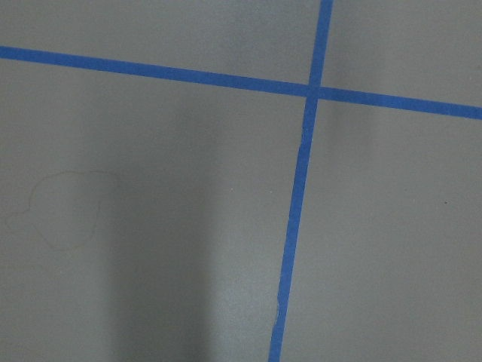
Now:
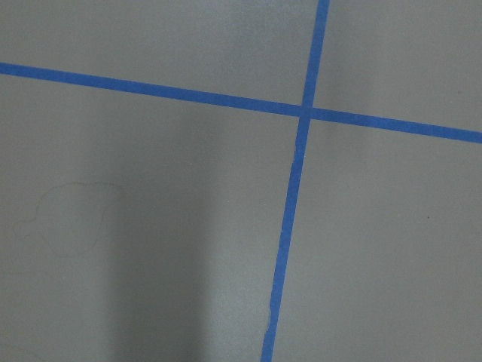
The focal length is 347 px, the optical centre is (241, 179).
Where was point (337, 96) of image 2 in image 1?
[346, 74]
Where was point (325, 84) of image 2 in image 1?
[334, 61]
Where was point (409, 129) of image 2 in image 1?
[425, 108]
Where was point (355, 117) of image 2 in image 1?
[367, 96]
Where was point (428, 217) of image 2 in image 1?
[445, 202]
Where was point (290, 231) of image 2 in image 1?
[298, 219]
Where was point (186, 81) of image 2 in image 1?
[184, 61]
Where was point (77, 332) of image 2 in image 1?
[76, 328]
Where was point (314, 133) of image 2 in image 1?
[322, 114]
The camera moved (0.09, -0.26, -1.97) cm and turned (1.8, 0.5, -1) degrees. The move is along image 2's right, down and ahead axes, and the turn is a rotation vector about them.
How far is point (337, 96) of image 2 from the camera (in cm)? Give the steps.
Match in image 1: (346, 74)
Lens distortion: small
With the camera's turn undone = (346, 74) rotated by (-1.8, -0.5, 1) degrees = (343, 88)
Shift in y = 88 - 96 = -8 px, too small to triangulate
Depth by eye: about 31.5 cm
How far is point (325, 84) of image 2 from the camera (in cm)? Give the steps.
Match in image 1: (334, 61)
Lens distortion: small
With the camera's turn undone = (334, 61) rotated by (-1.8, -0.5, 1) degrees = (332, 75)
Shift in y = 75 - 84 = -9 px, too small to triangulate
Depth by eye: about 31.4 cm
